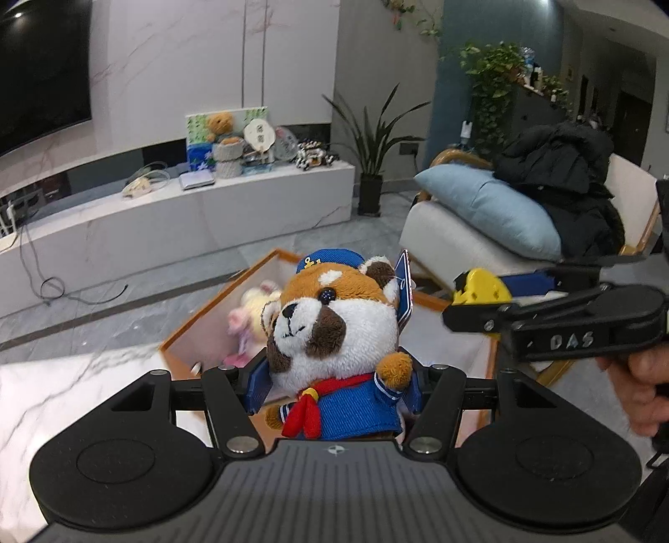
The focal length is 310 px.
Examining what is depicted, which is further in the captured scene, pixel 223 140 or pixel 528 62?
pixel 528 62

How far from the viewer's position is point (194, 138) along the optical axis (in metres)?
1.221

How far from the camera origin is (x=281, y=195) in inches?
54.30

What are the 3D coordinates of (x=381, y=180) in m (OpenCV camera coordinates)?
(0.244, -0.554, 1.646)

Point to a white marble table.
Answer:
(63, 397)

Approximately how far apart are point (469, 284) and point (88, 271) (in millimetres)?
1429

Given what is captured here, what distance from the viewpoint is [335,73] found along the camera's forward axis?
4.578 ft

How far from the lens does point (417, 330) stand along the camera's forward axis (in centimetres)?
38.2

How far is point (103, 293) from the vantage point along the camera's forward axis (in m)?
1.051

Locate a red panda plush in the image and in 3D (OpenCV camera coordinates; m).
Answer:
[335, 334], at (-0.001, 0.020, 0.115)

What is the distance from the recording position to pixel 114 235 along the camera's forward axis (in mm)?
1038

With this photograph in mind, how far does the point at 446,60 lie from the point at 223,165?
1.615 metres

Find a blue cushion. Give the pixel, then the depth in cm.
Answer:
(489, 209), 65.0 cm

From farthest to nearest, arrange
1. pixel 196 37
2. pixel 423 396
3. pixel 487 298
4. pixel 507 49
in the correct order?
pixel 507 49, pixel 196 37, pixel 487 298, pixel 423 396

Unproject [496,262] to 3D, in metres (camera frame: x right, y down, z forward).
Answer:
(0.376, -0.046, 0.668)

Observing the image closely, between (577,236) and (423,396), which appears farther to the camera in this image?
(577,236)

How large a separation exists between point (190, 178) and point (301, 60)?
0.804m

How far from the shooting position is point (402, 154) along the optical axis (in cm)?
195.4

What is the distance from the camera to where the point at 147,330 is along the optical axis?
3.062 ft

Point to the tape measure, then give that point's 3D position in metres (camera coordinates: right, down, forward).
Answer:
[481, 288], at (0.097, 0.005, 0.196)

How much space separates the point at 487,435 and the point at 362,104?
1837mm
